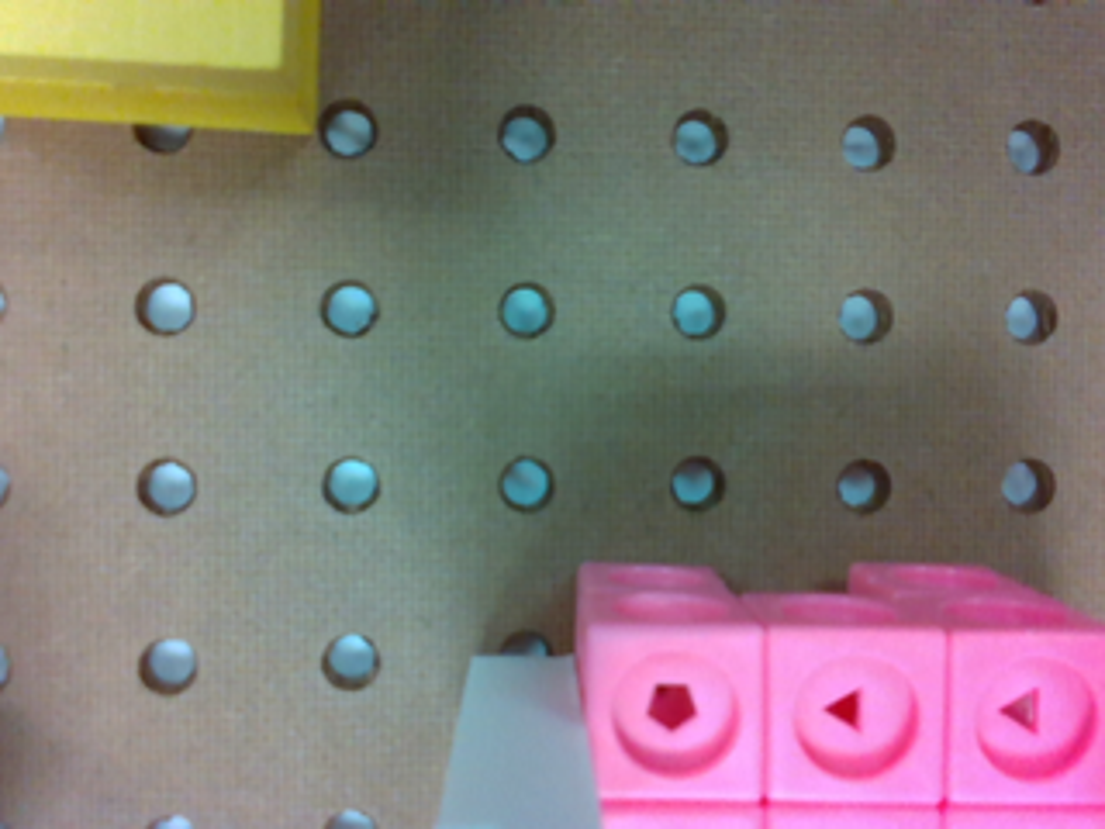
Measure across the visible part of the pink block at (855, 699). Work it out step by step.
True span ≈ 2.0 cm
Endpoints: (768, 699), (944, 699)
Span in pixels = 944 - 768 = 176 px
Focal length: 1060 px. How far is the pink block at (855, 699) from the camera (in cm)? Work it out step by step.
Distance = focal length · true span / span in pixels = 1060 · 2.0 / 176 = 12.0 cm
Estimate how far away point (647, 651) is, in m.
0.122
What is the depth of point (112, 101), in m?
0.136
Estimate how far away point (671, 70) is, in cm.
15.5
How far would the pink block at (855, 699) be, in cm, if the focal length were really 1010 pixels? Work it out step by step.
Distance = focal length · true span / span in pixels = 1010 · 2.0 / 176 = 11.5 cm
